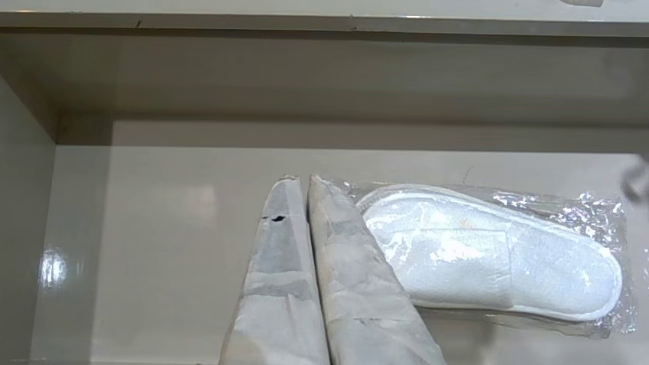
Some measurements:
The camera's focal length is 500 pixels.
(1) Can you estimate how far point (11, 245) is from point (103, 226) (centimeters)?
Solution: Roughly 9.9cm
(2) From this vantage point, how far off is point (53, 285) (centimeters)?
Solution: Roughly 48.1cm
(3) In this picture, how far from the camera is point (103, 226) (centimeters)?
Solution: Roughly 50.9cm
(4) If I'm looking through this camera, how far away is point (11, 245) (centimeters)?
Solution: Roughly 42.6cm
(5) Straight-line distance, point (43, 7) to point (413, 115) (centimeters)?
Solution: Roughly 38.2cm
(6) Can you estimate how far point (607, 259) is from point (488, 123) (centimeters)?
Solution: Roughly 18.8cm
